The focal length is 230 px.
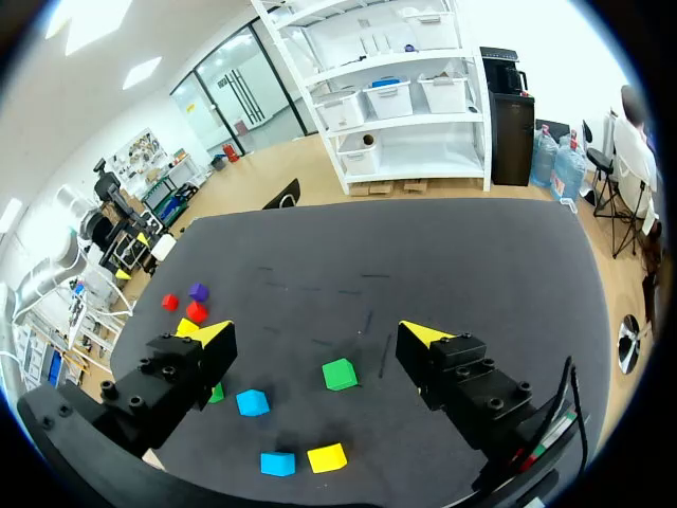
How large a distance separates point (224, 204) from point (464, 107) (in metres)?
2.893

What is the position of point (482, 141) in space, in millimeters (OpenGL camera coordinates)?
(1078, 711, -1107)

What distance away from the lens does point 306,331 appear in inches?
12.14

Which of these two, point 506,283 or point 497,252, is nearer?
point 506,283

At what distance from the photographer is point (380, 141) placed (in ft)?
5.551

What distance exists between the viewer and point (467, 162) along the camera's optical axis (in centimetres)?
133.1

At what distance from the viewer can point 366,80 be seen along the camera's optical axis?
4.627 ft

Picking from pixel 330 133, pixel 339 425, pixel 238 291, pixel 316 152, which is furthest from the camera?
pixel 316 152

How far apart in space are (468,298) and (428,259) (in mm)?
88

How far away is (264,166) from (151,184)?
2562 mm

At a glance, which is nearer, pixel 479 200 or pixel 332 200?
pixel 479 200

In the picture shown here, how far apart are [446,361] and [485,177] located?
1.667 metres

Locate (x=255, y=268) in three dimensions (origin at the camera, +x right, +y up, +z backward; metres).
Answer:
(-0.141, -0.046, -0.447)

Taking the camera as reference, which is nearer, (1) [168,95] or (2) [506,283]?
(2) [506,283]

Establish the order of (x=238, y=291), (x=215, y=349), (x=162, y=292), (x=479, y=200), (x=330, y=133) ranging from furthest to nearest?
(x=330, y=133) > (x=162, y=292) > (x=238, y=291) > (x=479, y=200) > (x=215, y=349)

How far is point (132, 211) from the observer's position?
73.18 inches

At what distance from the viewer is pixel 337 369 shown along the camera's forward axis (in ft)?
0.737

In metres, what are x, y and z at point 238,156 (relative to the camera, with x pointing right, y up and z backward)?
(-1.836, 1.943, -4.311)

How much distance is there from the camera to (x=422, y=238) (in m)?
0.341

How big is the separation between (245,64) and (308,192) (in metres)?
2.956

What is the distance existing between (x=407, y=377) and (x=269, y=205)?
36.63 inches

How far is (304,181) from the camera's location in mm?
2327

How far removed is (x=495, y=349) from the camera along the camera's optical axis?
0.184m
